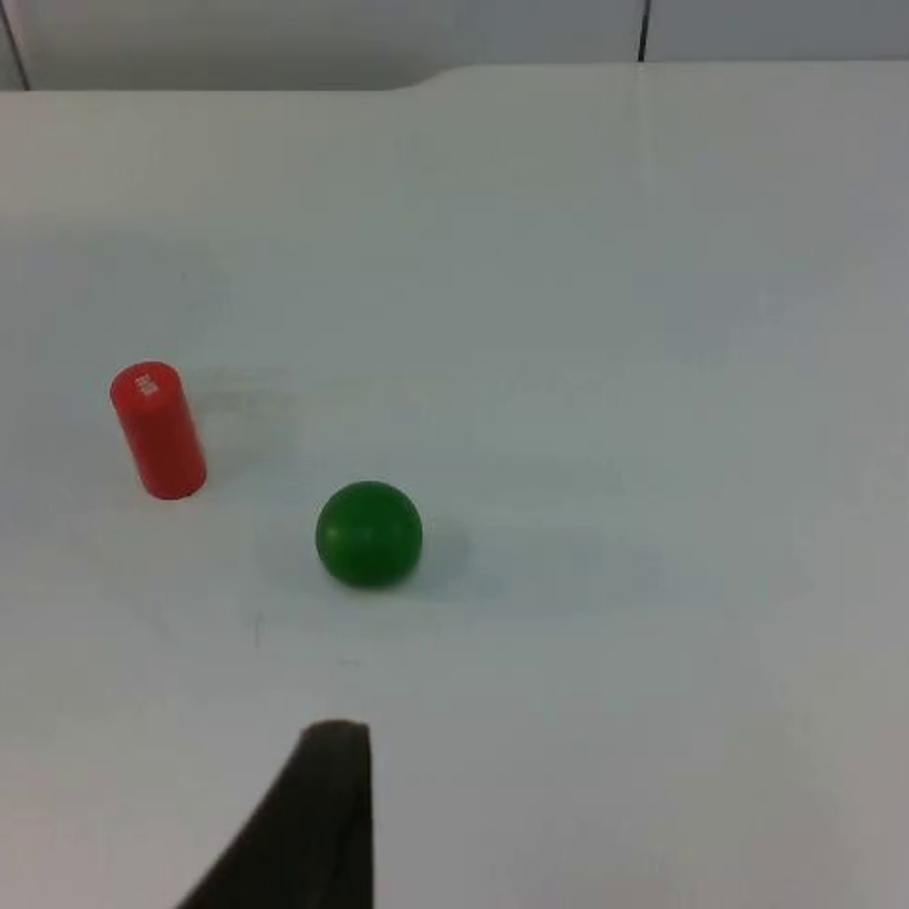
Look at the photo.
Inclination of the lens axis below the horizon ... 48°
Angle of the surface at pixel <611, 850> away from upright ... 90°
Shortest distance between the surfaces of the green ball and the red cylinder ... 7 cm
